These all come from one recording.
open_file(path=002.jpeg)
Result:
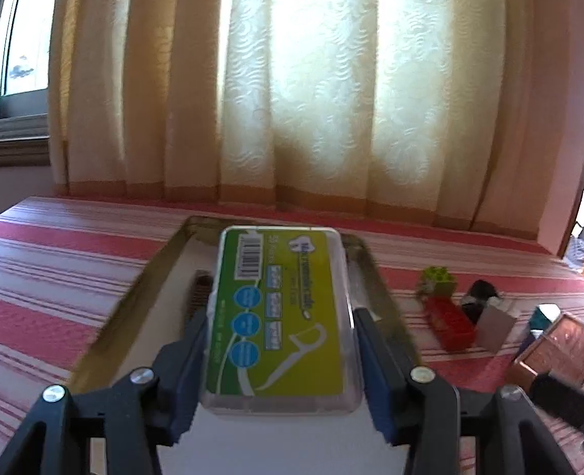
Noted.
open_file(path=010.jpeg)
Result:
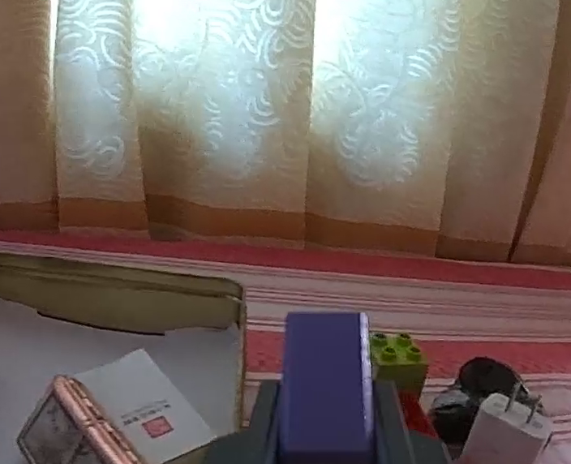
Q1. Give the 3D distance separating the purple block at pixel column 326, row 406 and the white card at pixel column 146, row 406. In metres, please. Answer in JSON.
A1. {"value_m": 0.135}

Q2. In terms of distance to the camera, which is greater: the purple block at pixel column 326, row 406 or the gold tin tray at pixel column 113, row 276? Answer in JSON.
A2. {"value": "gold tin tray"}

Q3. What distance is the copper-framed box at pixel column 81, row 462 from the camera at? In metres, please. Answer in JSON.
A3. {"value_m": 0.161}

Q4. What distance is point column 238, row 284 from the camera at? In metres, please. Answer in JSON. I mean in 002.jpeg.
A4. {"value_m": 0.111}

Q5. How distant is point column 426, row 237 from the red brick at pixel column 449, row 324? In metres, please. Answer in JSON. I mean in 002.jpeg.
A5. {"value_m": 0.286}

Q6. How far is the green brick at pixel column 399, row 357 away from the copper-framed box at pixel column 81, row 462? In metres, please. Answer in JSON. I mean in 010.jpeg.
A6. {"value_m": 0.176}

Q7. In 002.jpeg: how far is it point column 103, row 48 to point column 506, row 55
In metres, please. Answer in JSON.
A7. {"value_m": 0.708}

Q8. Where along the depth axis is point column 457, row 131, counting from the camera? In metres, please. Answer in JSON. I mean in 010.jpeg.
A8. {"value_m": 0.511}

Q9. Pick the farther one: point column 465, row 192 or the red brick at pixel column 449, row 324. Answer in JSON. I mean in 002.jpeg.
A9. {"value": "point column 465, row 192"}

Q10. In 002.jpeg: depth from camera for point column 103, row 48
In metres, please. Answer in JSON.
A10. {"value_m": 0.351}

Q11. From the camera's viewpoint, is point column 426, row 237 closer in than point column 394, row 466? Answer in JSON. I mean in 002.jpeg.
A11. {"value": false}

